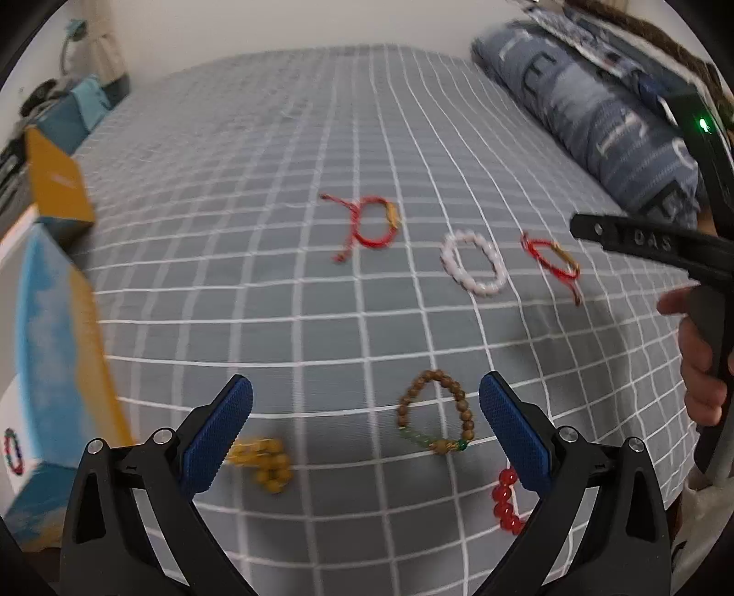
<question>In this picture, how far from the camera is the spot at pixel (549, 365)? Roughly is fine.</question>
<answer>206 mm</answer>
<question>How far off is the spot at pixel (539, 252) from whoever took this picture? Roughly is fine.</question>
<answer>276 mm</answer>
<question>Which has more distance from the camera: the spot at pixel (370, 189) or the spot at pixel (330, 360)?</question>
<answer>The spot at pixel (370, 189)</answer>
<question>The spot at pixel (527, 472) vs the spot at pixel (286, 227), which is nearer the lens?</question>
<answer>The spot at pixel (527, 472)</answer>
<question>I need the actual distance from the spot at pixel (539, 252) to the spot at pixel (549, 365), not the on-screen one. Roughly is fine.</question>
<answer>137 mm</answer>
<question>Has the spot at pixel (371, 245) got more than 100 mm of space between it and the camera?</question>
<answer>Yes</answer>
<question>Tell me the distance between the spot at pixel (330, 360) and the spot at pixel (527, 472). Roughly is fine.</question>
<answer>155 mm</answer>
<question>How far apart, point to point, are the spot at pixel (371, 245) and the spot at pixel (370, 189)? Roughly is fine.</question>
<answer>98 mm</answer>
